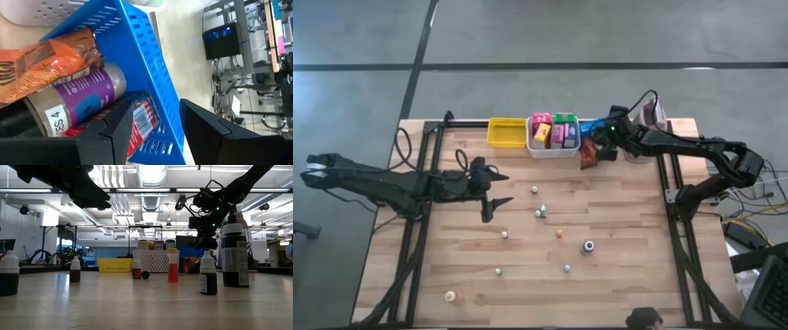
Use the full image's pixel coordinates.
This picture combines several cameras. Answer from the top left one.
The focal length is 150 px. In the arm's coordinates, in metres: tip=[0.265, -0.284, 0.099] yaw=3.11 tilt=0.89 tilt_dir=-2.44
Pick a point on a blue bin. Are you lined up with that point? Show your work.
Blue bin: pixel (146, 68)
Where the gripper would land if it went straight down: (118, 107)
Offset right in the picture: about -0.011 m, after correcting for the viewing angle (in raw pixels, the point is right of the landing spot)
Offset up in the picture: about 0.028 m
Picture right, in the arm's axes = (cos(yaw), sin(yaw)) = (cos(3.11), sin(3.11)) = (-1.000, 0.032)
Picture up, in the arm's axes = (-sin(yaw), cos(yaw)) = (-0.032, -1.000)
Move = offset right * picture right + offset up * picture up = -0.011 * (-1.000, 0.032) + 0.028 * (-0.032, -1.000) = (0.010, -0.028) m
New position = tip + move = (0.265, -0.284) + (0.010, -0.028) = (0.275, -0.312) m
Length of the move = sqrt(0.010^2 + (-0.028)^2) = 0.030 m
Lined up (within 0.02 m)? 0.030 >= 0.02, so no
